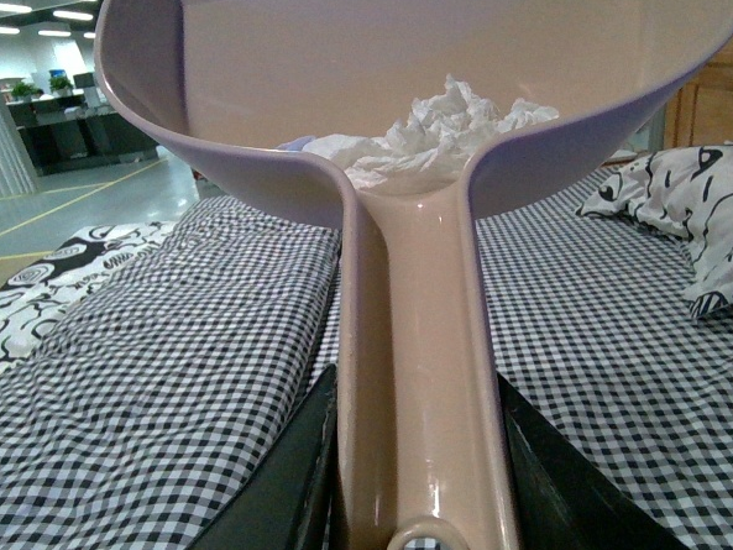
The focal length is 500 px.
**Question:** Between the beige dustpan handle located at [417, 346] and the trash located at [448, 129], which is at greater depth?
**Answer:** The trash.

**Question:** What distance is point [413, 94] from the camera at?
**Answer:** 19.7 centimeters.

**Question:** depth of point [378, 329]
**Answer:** 9.8 centimeters.

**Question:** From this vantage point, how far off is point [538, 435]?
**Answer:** 7.5 centimeters.

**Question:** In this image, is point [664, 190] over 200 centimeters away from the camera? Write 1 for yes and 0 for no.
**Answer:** 0

